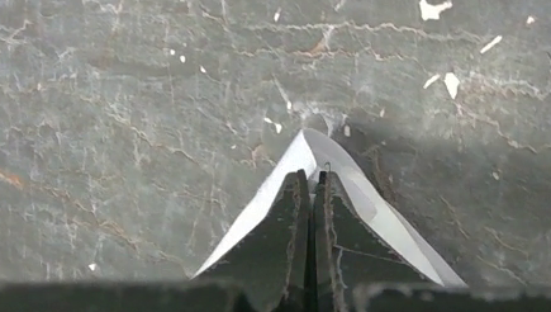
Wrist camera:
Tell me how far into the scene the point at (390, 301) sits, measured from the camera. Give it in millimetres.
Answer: About 34 millimetres from the camera.
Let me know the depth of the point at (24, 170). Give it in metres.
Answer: Looks like 0.342 metres.
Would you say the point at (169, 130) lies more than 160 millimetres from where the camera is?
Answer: yes
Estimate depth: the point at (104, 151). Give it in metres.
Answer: It's about 0.289 metres away.
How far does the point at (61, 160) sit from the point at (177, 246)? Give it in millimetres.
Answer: Looks like 99 millimetres.
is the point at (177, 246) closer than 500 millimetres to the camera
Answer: yes
